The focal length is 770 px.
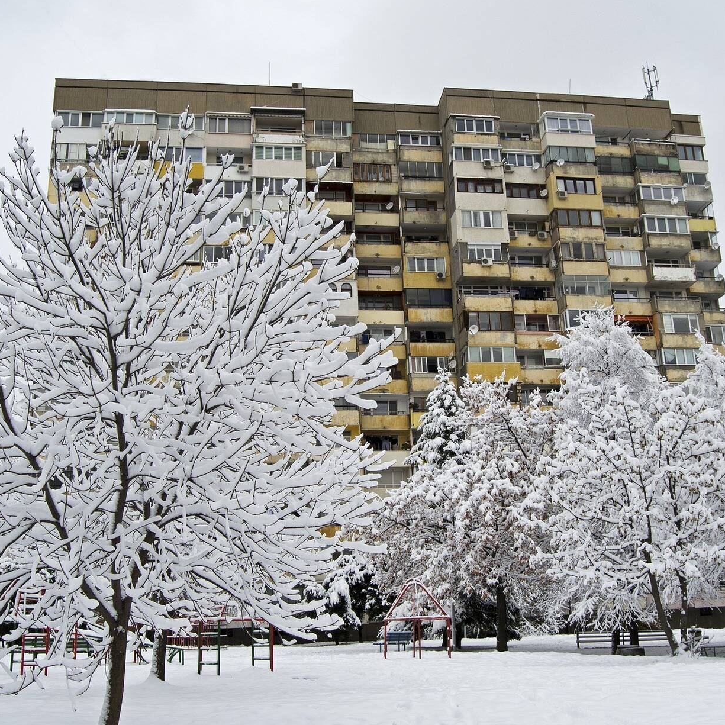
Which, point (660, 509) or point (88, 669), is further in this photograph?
point (660, 509)

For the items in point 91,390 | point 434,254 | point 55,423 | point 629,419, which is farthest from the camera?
point 434,254

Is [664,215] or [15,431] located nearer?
[15,431]

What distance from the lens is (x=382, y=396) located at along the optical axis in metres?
48.6

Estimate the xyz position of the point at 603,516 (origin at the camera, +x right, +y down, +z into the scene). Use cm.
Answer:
(592, 377, 1897)

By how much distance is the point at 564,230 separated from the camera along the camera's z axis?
164 feet

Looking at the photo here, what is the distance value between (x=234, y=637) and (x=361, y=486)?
3250cm

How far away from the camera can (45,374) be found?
8466 millimetres

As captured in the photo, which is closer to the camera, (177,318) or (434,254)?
(177,318)

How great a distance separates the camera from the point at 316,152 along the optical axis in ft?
167

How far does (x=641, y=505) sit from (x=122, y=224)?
14.5 metres

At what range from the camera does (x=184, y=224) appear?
7586 millimetres

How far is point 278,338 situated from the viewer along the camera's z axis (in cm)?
777

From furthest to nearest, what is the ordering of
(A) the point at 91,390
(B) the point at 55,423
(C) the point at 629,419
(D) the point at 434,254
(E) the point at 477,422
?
(D) the point at 434,254
(E) the point at 477,422
(C) the point at 629,419
(B) the point at 55,423
(A) the point at 91,390

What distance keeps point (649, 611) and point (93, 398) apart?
20.5m

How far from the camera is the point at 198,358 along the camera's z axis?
25.8 ft

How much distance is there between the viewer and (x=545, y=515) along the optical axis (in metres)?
24.6

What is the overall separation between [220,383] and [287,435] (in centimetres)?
80

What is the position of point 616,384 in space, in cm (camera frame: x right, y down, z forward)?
(659, 57, 2001)

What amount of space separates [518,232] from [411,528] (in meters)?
30.0

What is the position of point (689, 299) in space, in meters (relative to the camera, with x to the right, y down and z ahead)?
(22.08, -4.28, 52.19)

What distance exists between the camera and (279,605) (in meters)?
9.13

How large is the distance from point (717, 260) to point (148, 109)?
39822 millimetres
